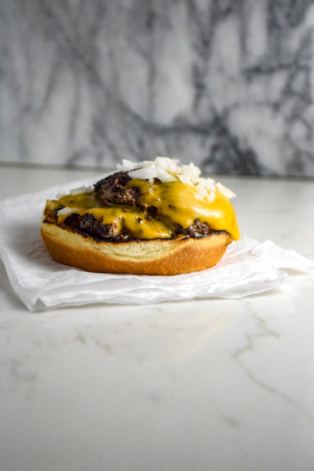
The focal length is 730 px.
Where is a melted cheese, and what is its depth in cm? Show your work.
Position in the image: (167, 207)
Edge pixels: (59, 203), (234, 214)
Span in pixels = √((234 − 59)² + (214 − 203)²) = 175 px
Physical span ≈ 10.2 cm
Distance from the camera = focal length × physical span / span in pixels = 730 × 10.2 / 175 = 42.5 cm
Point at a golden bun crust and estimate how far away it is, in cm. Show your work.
Position in the image: (134, 252)
Edge pixels: (46, 247), (221, 256)
Span in pixels = √((221 − 46)² + (256 − 247)²) = 175 px
Physical span ≈ 10.0 cm
Distance from the camera = focal length × physical span / span in pixels = 730 × 10.0 / 175 = 41.7 cm
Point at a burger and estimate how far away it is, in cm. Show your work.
Position in the image: (142, 221)
Edge pixels: (41, 230), (234, 213)
Span in pixels = √((234 − 41)² + (230 − 213)²) = 194 px
Physical span ≈ 11.3 cm
Distance from the camera = focal length × physical span / span in pixels = 730 × 11.3 / 194 = 42.5 cm
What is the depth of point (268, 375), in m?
0.33
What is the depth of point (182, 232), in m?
0.42
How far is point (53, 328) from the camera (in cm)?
36.1
